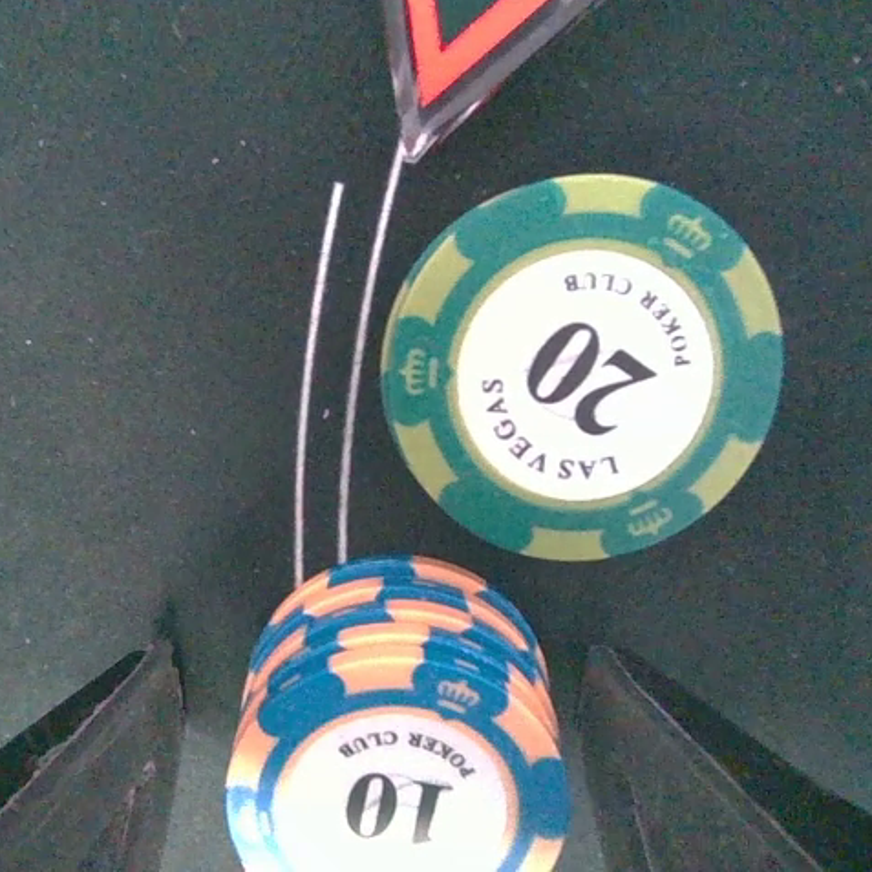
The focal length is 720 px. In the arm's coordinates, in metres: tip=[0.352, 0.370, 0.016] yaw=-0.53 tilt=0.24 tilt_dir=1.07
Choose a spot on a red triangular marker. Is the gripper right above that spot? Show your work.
Red triangular marker: at (489, 39)
Going straight down, the gripper lands at: (382, 684)
Offset right in the picture: about 0.010 m
Offset up in the picture: about 0.076 m
Picture right, in the arm's axes = (cos(yaw), sin(yaw)) = (cos(-0.53), sin(-0.53)) = (0.863, -0.506)
Picture up, in the arm's axes = (-sin(yaw), cos(yaw)) = (0.506, 0.863)
Move = offset right * picture right + offset up * picture up = 0.010 * (0.863, -0.506) + 0.076 * (0.506, 0.863) = (0.047, 0.061) m
Goal = tip + move = (0.352, 0.370) + (0.047, 0.061) = (0.399, 0.431) m
Length of the move = sqrt(0.047^2 + 0.061^2) = 0.077 m
Lined up (within 0.02 m)? 0.077 >= 0.02, so no
